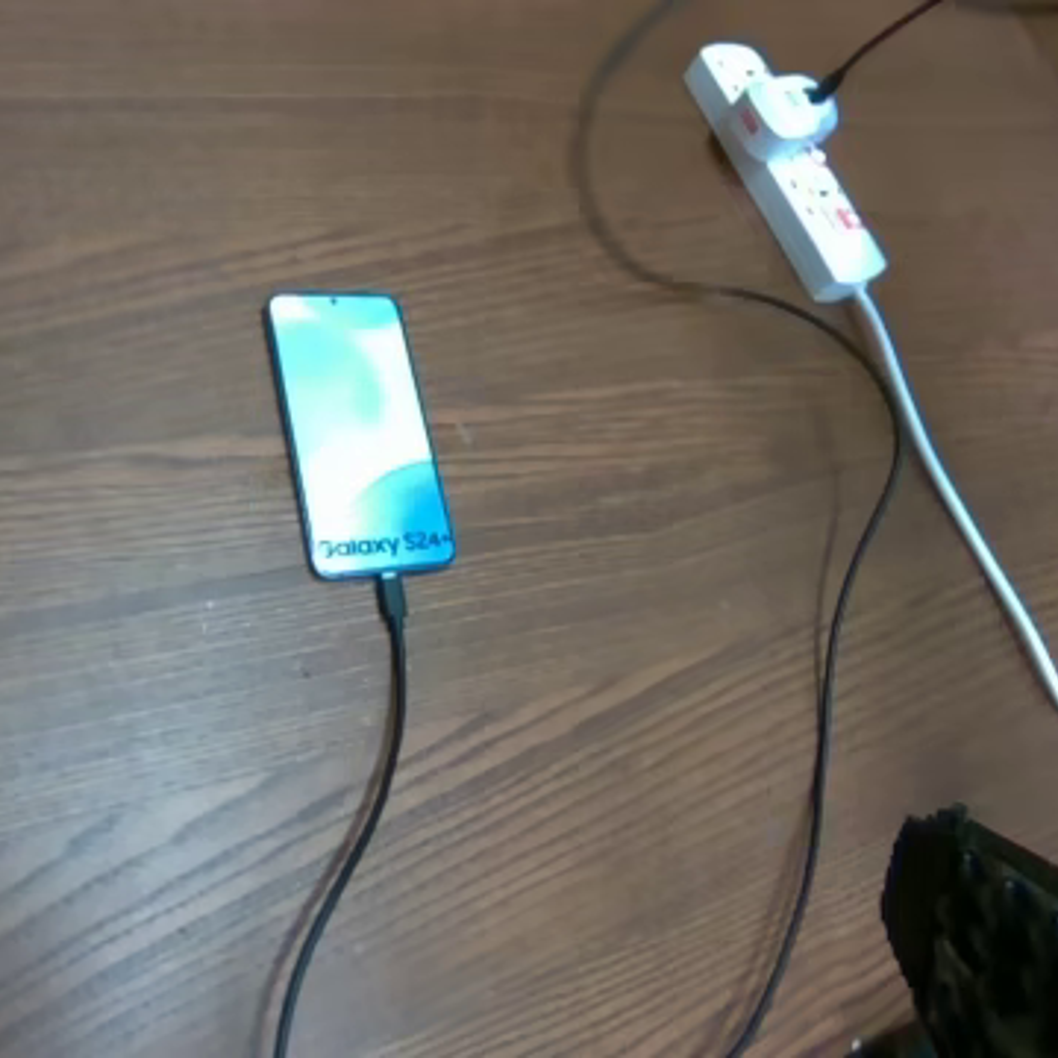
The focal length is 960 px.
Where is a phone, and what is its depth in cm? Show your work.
Pixel: (374, 512)
Edge pixels: (288, 444), (424, 419)
Size in pixels = sqrt((424 - 288)^2 + (444 - 419)^2) = 138 px
Actual size: about 7.5 cm
Distance from the camera = focal length * actual size / size in pixels = 960 * 7.5 / 138 = 52.2 cm
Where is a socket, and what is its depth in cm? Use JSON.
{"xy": [818, 224], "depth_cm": 65.2}
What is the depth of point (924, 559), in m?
0.60
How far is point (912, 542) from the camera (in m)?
0.60
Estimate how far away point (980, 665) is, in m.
0.59
